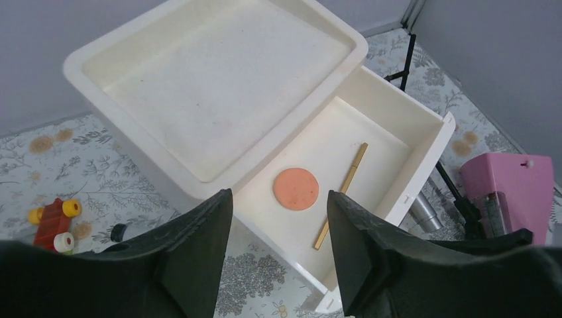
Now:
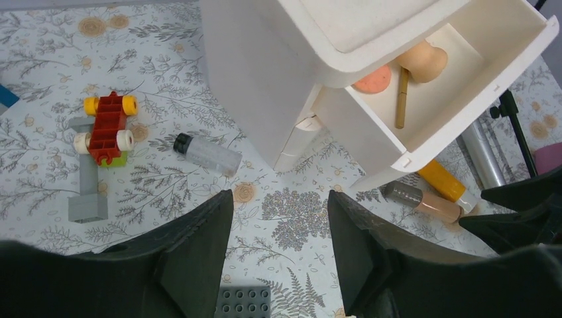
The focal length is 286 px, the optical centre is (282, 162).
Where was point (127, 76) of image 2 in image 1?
[72, 181]
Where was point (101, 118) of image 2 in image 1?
[44, 225]
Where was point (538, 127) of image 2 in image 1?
[460, 145]
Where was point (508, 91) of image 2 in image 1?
hidden
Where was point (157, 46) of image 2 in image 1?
[98, 148]
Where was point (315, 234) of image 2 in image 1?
[253, 295]
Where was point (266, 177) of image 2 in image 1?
hidden
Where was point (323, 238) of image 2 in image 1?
[261, 297]
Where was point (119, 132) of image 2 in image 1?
[57, 236]
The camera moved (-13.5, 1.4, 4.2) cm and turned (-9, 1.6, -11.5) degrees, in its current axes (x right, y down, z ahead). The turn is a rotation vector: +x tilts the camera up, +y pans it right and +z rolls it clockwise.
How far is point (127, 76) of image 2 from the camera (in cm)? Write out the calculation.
Same point in image 1: (72, 181)
Lens distortion: small
With the camera's turn undone = (72, 181) rotated by (9, -1.6, 11.5) degrees = (61, 92)
Parallax in x = 61 − 127 = -66 px
Pixels from centre = 61 − 282 = -221 px
Depth = (focal length × move right − pixels from centre × move ahead) ÷ parallax = (286 × (-13.5) − (-221) × 4.2) ÷ (-66) = (-3861 − (-928.2)) ÷ (-66) = -2932.8 ÷ (-66) = 44.4 cm
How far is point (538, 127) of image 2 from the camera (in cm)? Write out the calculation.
Same point in image 1: (460, 145)
Lens distortion: small
With the camera's turn undone = (460, 145) rotated by (9, -1.6, 11.5) degrees = (455, 135)
Parallax in x = 455 − 538 = -83 px
Pixels from centre = 455 − 282 = 173 px
Depth = (focal length × move right − pixels from centre × move ahead) ÷ parallax = (286 × (-13.5) − 173 × 4.2) ÷ (-83) = (-3861 − 726.6) ÷ (-83) = -4587.6 ÷ (-83) = 55.3 cm
